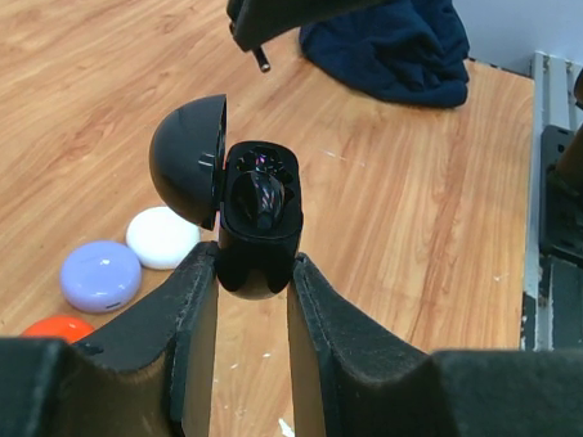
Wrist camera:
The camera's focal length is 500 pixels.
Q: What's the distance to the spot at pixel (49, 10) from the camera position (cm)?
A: 56.3
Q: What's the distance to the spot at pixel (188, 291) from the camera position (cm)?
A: 10.6
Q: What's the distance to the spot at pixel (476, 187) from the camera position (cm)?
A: 46.2
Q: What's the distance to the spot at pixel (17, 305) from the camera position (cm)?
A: 29.5
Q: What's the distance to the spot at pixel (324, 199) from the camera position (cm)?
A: 41.3
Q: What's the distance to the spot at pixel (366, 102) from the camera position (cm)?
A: 53.3
